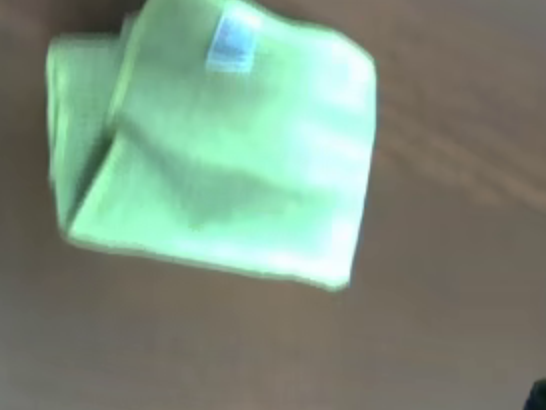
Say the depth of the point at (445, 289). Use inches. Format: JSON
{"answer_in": 16.5}

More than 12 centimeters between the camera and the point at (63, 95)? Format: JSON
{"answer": true}

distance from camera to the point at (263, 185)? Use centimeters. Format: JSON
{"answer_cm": 30.8}

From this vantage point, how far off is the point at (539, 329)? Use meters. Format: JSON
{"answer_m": 0.465}

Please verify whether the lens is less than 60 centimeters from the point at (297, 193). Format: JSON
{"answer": true}

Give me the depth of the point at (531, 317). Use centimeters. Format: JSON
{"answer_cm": 46.1}

